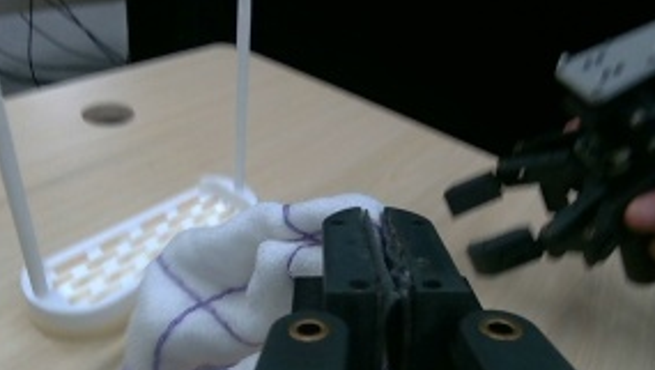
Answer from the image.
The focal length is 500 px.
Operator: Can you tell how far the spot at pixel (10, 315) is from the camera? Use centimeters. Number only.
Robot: 28.8
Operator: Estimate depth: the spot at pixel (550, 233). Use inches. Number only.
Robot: 11.5
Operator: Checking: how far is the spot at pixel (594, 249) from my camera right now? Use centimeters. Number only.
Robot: 29.5
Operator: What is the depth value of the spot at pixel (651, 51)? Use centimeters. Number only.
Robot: 29.3
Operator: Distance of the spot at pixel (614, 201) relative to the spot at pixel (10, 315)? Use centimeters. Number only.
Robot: 36.3
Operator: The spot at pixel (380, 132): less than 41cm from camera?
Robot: no
